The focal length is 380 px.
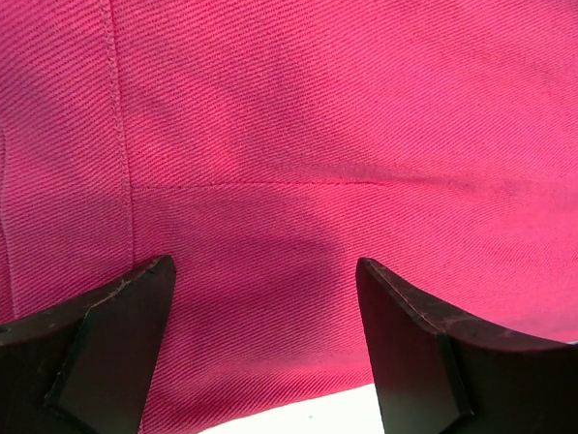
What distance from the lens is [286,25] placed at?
0.130 metres

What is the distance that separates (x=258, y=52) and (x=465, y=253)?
0.142 m

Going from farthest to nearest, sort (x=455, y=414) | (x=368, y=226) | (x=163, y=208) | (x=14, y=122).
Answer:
(x=368, y=226) > (x=163, y=208) > (x=14, y=122) > (x=455, y=414)

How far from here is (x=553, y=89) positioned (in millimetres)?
187

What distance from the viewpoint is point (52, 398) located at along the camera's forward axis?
0.231ft

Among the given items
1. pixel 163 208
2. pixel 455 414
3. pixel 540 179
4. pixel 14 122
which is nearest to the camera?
pixel 455 414

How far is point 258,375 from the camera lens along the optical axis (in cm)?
16.3

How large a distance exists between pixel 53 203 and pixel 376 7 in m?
0.132

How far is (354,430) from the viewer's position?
0.247 m

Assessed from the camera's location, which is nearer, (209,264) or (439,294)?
(209,264)

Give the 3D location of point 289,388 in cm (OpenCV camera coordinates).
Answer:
(0.0, 7.8, 17.2)

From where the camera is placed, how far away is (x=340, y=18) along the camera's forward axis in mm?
138

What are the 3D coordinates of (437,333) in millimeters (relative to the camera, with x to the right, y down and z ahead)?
(30, 23, 76)

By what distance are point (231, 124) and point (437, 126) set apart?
0.291 ft

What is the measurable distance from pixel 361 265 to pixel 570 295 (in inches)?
7.10

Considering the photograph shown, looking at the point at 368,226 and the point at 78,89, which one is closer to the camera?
the point at 78,89

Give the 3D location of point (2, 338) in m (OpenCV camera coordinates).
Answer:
(-0.054, 0.023, 0.069)

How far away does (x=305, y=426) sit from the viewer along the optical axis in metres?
0.228

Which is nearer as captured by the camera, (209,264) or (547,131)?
(209,264)

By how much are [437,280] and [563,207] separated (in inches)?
3.76

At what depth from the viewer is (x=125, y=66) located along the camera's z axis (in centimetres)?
11.3

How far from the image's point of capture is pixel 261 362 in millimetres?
159

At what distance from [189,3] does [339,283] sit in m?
0.119
